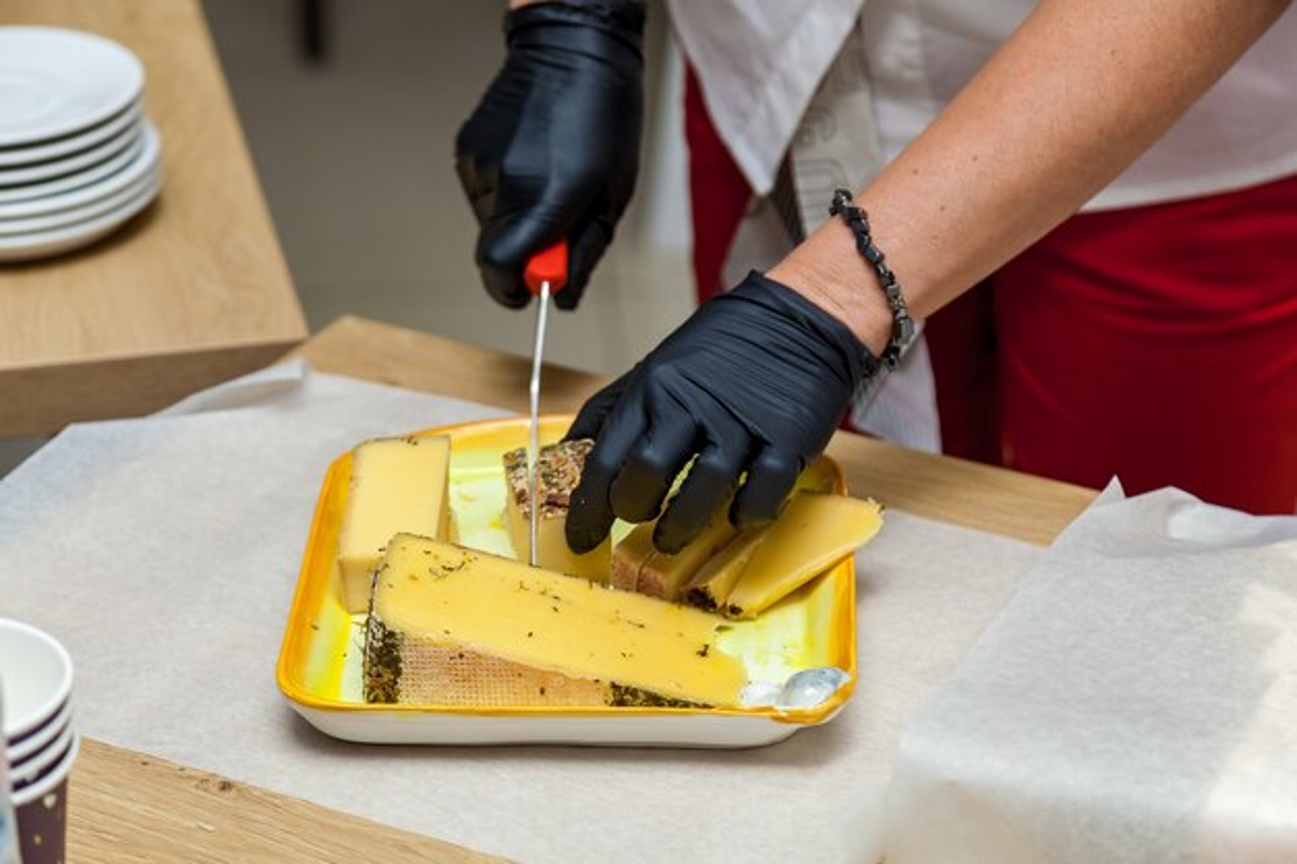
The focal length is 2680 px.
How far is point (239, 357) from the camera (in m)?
1.436
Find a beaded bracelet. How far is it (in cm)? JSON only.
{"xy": [883, 276], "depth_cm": 125.2}
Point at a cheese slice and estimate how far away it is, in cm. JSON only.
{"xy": [535, 630], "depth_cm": 114.9}
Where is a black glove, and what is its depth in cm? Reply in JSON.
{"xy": [717, 417], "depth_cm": 121.7}
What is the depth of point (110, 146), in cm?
150.0
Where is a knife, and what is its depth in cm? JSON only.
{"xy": [543, 286], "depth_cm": 138.9}
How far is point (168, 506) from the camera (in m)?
1.307
